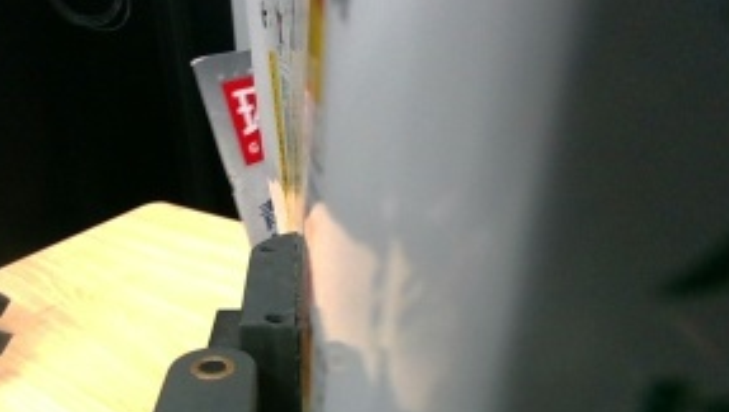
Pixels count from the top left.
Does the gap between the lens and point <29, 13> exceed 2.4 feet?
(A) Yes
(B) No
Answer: A
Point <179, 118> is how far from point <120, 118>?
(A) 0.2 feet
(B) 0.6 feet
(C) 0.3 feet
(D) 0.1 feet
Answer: B
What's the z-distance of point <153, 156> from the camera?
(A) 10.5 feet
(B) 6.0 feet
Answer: B
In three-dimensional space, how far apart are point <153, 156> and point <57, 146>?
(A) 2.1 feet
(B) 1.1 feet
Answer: B
